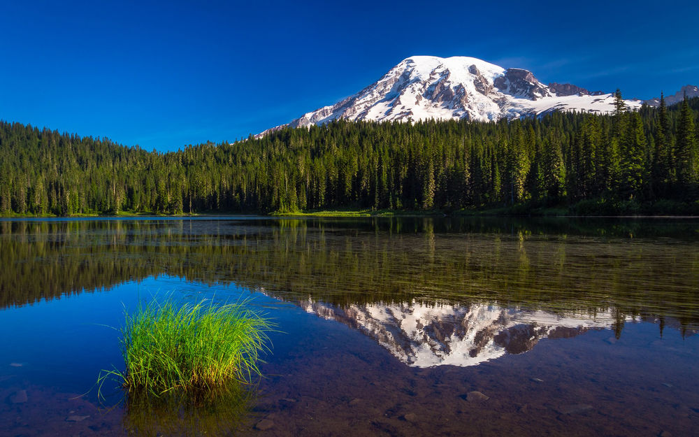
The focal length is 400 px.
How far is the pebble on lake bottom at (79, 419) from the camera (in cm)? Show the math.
Edge pixels: (67, 417), (88, 417)
Physical size ≈ 33.6 cm
Apparent size = 88 − 67 = 21 px
Distance from the camera = focal length × physical size / apparent size = 400 × 33.6 / 21 = 640.0 cm
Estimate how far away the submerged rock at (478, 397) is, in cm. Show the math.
Edge pixels: (465, 397), (489, 397)
Physical size ≈ 39.6 cm
Apparent size = 489 − 465 = 24 px
Distance from the camera = focal length × physical size / apparent size = 400 × 39.6 / 24 = 660.0 cm
